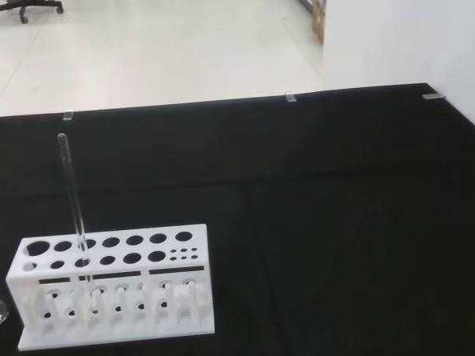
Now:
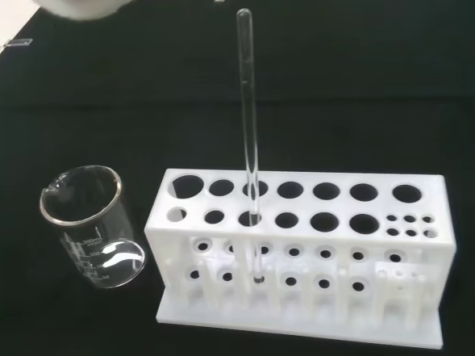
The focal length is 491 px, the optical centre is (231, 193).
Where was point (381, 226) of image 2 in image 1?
[166, 256]
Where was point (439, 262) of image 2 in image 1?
[203, 274]
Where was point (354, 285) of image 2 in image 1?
[162, 304]
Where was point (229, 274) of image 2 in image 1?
[73, 311]
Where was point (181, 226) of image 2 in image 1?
[33, 272]
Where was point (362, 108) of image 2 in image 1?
[173, 191]
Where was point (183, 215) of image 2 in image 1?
[34, 266]
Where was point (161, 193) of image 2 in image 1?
[18, 254]
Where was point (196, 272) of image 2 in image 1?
[48, 313]
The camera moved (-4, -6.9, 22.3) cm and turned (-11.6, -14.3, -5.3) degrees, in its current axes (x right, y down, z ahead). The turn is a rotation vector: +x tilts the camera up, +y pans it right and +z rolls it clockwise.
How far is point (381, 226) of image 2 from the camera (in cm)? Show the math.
In image 1: (166, 256)
Lens distortion: small
With the camera's turn undone = (166, 256) rotated by (11.6, 14.3, 5.3) degrees = (289, 155)
Disparity in x = 289 - 381 = -92 px
Pixels from centre = 289 - 231 = 58 px
Depth = (focal length * move right - pixels from centre * move ahead) / disparity = (491 * (-4) - 58 * 22.3) / (-92) = (-1964 - 1293.4) / (-92) = -3257.4 / (-92) = 35.4 cm
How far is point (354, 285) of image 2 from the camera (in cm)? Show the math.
In image 1: (162, 304)
Lens distortion: small
With the camera's turn undone = (162, 304) rotated by (11.6, 14.3, 5.3) degrees = (280, 201)
Disparity in y = 201 - 285 = -84 px
Pixels from centre = 201 - 193 = 8 px
Depth = (focal length * move down - pixels from centre * move ahead) / disparity = (491 * (-6.9) - 8 * 22.3) / (-84) = (-3387.9 - 178.4) / (-84) = -3566.3 / (-84) = 42.5 cm
